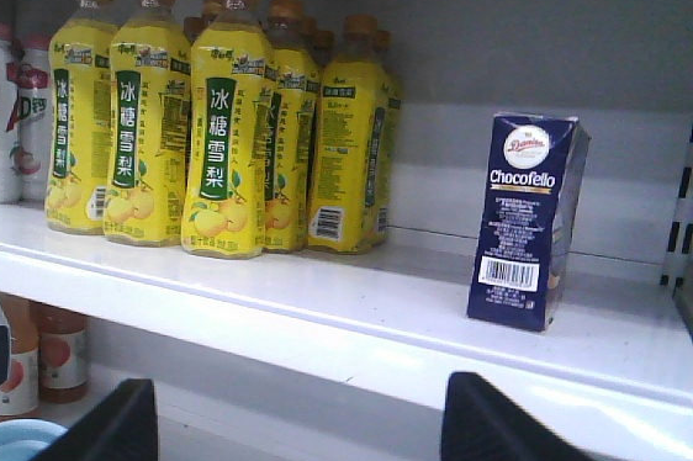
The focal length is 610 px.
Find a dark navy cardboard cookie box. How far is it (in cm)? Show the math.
Pixel: (538, 152)
Edge pixels: (514, 325), (543, 116)
Size in pixels = √((543 − 514)² + (325 − 116)²) = 211 px
True size ≈ 11.3 cm
Distance from the camera = focal length × true size ÷ size in pixels = 610 × 11.3 ÷ 211 = 32.7 cm
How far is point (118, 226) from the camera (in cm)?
49.7
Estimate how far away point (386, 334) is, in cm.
32.1
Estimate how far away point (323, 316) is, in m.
0.34
